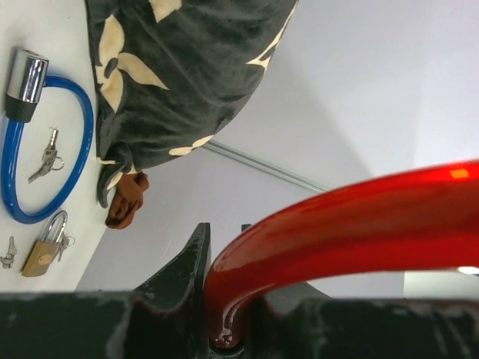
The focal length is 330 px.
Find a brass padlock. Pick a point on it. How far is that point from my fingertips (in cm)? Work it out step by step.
Where the fingertips would meet: pixel (227, 227), depth ≈ 14.9 cm
Brass padlock: pixel (45, 246), depth ≈ 47.2 cm
Ahead = object depth - fingertip depth = 47.2 - 14.9 = 32.3 cm
Right of the fingertips ≈ -26.4 cm
Down from the fingertips ≈ 6.8 cm
Total distance = sqrt(ahead^2 + right^2 + down^2) = sqrt(32.3^2 + (-26.4)^2 + 6.8^2) = 42.3 cm
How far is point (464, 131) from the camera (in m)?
0.755
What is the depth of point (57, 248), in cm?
51.0
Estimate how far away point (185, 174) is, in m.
1.047
